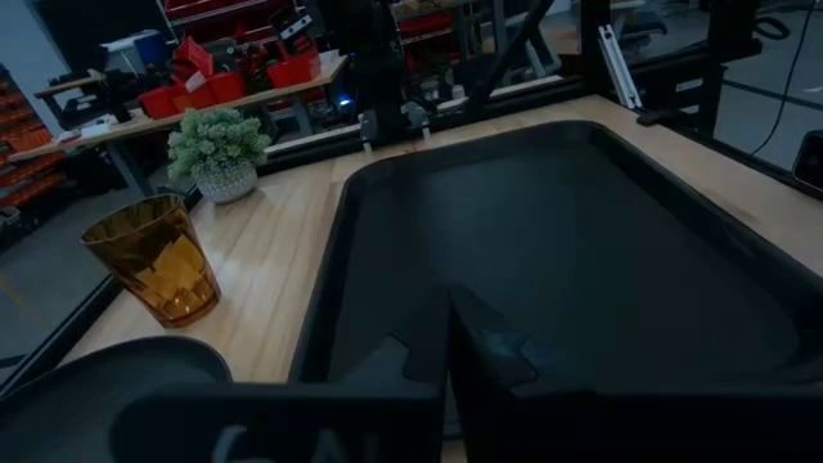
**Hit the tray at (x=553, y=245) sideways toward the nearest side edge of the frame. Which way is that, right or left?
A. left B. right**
B

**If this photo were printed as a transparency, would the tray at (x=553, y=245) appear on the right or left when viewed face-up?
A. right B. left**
A

